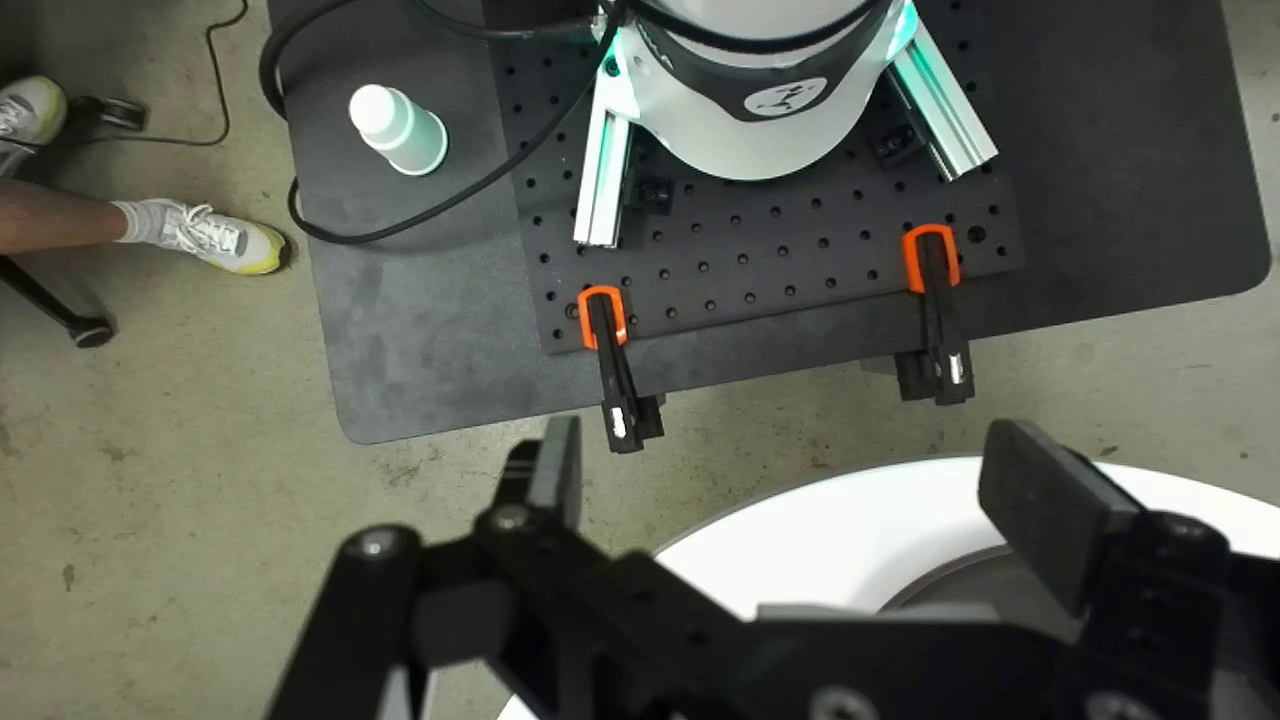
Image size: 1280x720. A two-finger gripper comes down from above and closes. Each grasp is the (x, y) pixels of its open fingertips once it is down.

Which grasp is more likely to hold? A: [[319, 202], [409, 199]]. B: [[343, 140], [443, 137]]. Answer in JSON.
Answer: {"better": "B", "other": "misses"}

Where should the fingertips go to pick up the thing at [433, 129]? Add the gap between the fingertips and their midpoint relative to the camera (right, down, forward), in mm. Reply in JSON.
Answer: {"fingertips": [[371, 164], [420, 87]], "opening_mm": 58, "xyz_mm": [-156, -150, 470]}

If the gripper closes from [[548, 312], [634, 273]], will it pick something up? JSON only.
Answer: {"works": false, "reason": "slips"}

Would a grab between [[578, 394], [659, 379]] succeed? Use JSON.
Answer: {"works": true}

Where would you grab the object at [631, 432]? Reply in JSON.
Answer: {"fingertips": [[588, 372], [644, 362]]}

